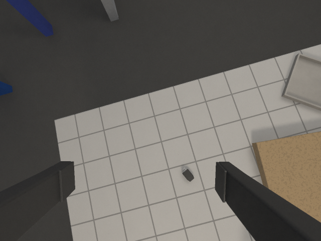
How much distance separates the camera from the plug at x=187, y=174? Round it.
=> The camera is 0.36 metres from the plug at x=187, y=174.
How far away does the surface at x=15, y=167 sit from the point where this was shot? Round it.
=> It's roughly 1.04 metres from the lens.
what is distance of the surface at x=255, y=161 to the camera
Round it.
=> About 0.37 metres from the camera.
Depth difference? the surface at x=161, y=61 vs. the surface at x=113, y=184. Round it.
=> Close to 0.71 metres.
